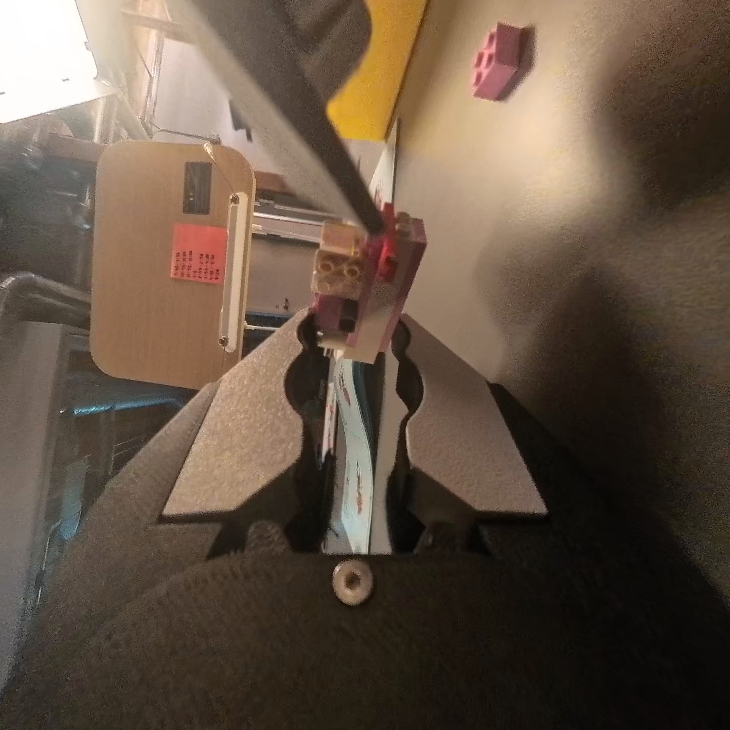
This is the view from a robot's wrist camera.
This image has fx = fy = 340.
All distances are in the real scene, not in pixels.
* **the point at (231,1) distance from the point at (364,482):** 29.4 centimeters.
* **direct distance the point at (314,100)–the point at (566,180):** 7.3 centimeters.
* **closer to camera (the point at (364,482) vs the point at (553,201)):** The point at (553,201).
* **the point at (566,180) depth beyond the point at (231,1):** 3.7 centimeters.
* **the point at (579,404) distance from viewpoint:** 8.8 centimeters.
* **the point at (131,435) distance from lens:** 472.7 centimeters.
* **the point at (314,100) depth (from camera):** 7.0 centimeters.
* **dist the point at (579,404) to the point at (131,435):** 577.9 centimeters.
